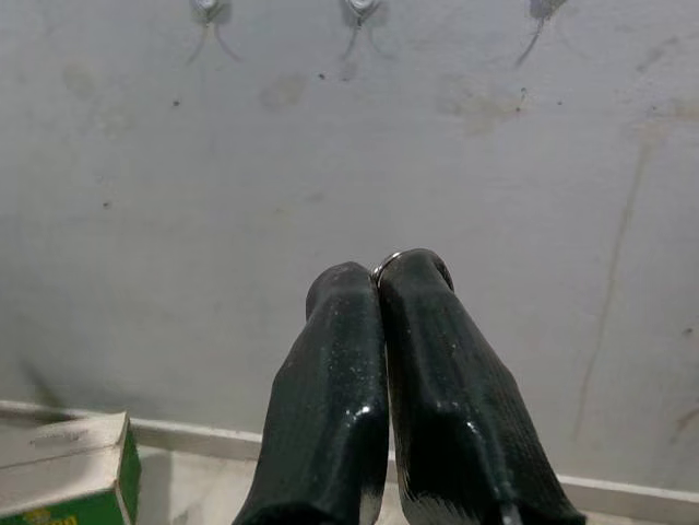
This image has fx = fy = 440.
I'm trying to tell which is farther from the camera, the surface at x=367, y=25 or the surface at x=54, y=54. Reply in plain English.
The surface at x=54, y=54 is the more distant one.
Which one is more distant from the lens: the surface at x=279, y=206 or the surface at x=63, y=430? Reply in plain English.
The surface at x=63, y=430 is further away.
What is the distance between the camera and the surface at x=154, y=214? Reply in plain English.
The camera is 84.2cm from the surface at x=154, y=214.
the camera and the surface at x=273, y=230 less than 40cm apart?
No.
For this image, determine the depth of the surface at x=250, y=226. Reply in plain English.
Maybe 81.0cm.
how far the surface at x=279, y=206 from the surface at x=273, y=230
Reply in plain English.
roughly 4.7cm
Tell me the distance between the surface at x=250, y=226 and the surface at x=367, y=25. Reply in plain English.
Estimated: 38.5cm.
